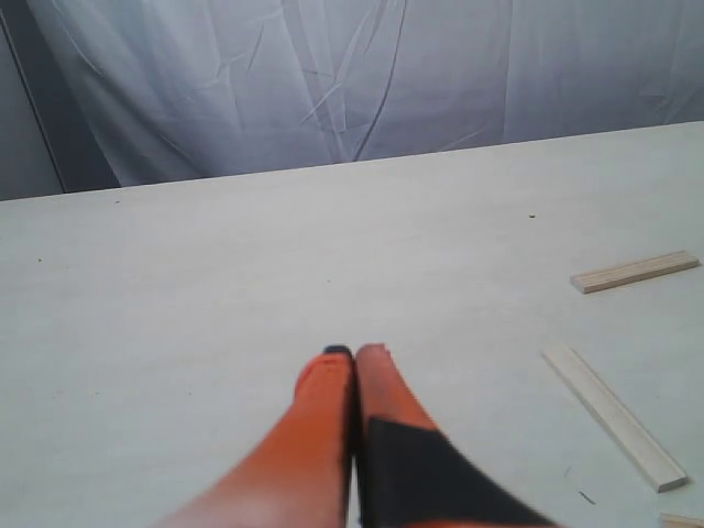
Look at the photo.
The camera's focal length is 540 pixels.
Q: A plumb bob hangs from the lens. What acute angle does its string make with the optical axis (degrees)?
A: 57
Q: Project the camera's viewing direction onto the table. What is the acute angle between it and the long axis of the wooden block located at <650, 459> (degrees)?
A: 13
